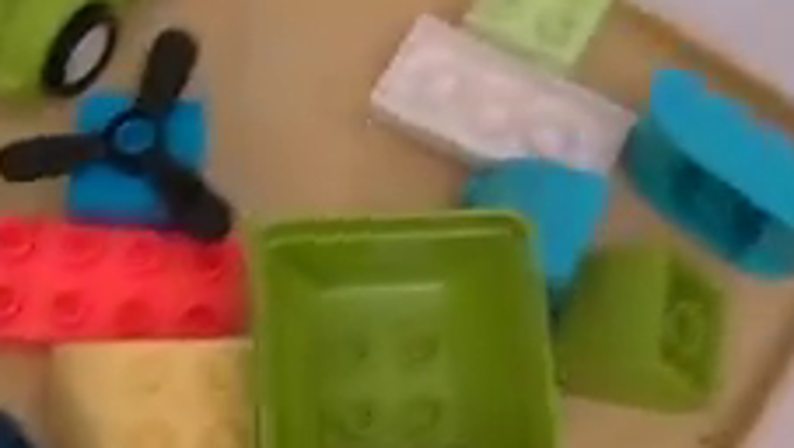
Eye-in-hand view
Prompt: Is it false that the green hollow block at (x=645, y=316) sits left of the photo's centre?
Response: Yes

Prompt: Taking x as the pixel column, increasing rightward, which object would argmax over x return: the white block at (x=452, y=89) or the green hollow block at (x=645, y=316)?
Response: The green hollow block

